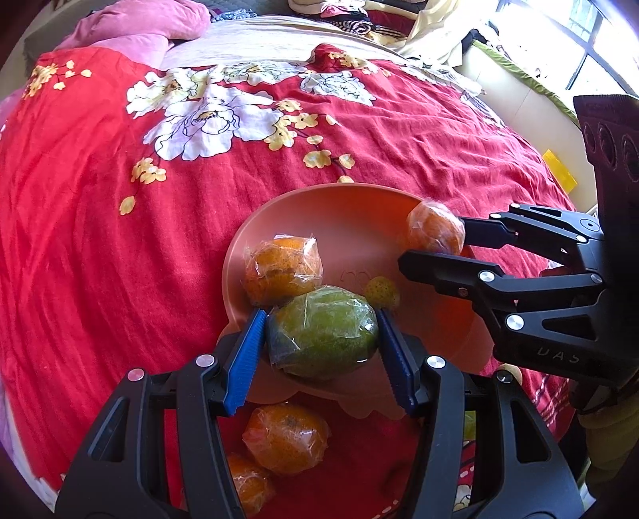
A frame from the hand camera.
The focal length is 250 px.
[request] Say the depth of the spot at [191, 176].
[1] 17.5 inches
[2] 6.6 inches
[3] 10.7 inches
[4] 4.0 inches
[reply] [2] 6.6 inches
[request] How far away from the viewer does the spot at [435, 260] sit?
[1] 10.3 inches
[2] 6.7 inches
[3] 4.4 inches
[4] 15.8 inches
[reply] [3] 4.4 inches
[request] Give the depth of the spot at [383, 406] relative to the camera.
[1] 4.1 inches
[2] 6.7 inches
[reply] [1] 4.1 inches
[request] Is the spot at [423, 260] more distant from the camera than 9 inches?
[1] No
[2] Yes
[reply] [1] No
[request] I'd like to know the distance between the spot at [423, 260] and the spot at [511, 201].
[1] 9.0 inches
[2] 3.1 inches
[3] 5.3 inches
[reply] [1] 9.0 inches
